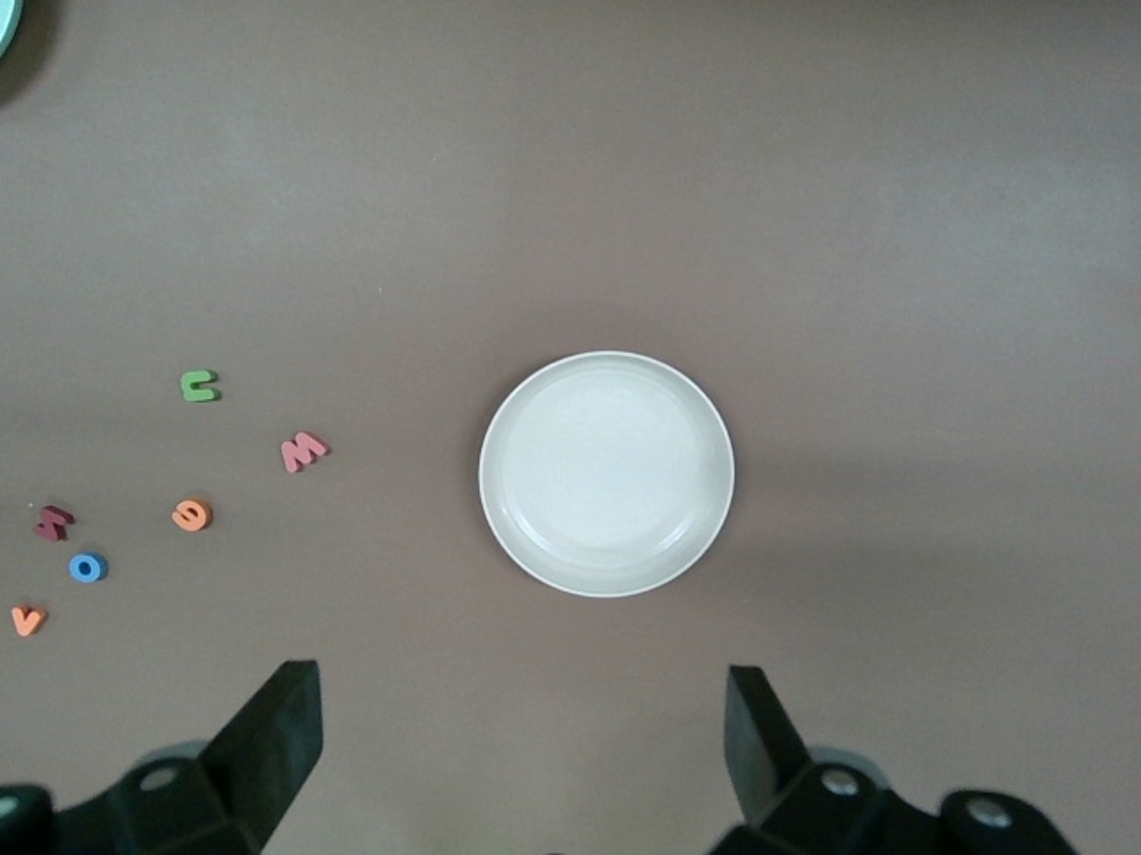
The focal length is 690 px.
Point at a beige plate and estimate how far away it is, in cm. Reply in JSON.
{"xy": [607, 474], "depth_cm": 55.6}
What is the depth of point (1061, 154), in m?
0.52
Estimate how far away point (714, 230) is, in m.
0.52
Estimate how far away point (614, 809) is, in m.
0.62
